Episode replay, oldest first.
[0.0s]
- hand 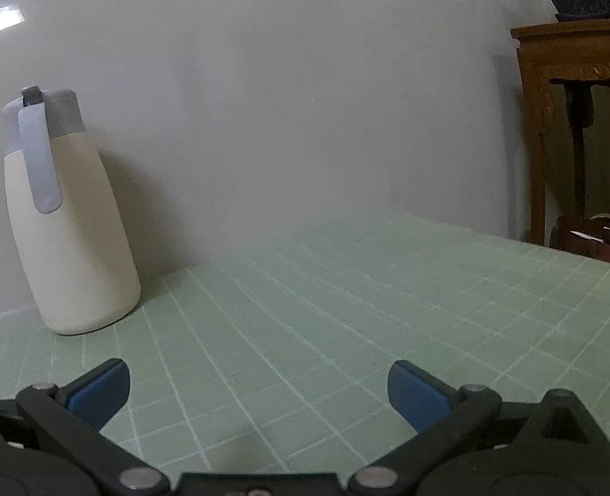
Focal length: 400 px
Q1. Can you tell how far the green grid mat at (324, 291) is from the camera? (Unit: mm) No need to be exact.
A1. 399

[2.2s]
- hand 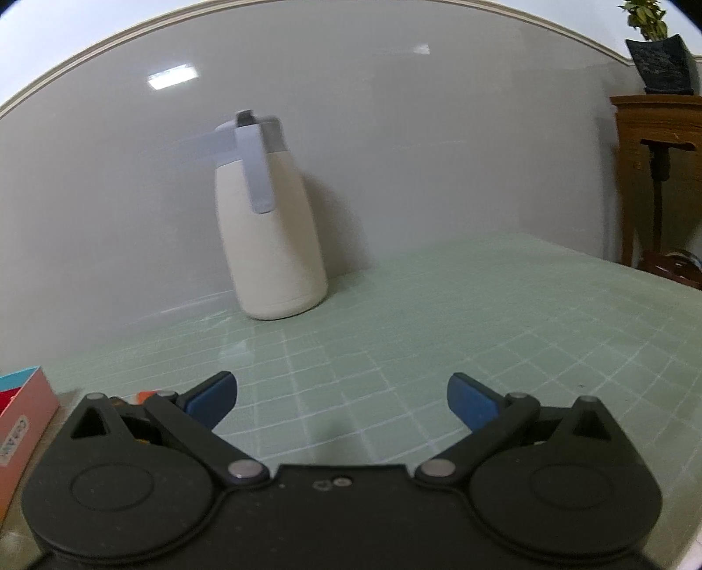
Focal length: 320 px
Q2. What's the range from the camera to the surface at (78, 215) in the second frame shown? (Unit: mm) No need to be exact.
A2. 418

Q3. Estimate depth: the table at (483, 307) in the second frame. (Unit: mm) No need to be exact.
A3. 342

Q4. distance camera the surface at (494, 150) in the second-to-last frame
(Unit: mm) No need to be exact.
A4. 817

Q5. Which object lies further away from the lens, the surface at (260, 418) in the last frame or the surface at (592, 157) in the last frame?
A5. surface at (592, 157) in the last frame

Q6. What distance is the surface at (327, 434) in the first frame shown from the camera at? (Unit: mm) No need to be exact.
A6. 211

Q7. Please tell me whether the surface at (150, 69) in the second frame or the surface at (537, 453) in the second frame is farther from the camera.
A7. surface at (150, 69) in the second frame

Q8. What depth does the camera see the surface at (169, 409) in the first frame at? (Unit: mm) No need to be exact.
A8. 250

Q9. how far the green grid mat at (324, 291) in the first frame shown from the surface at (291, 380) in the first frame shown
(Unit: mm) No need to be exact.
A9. 143

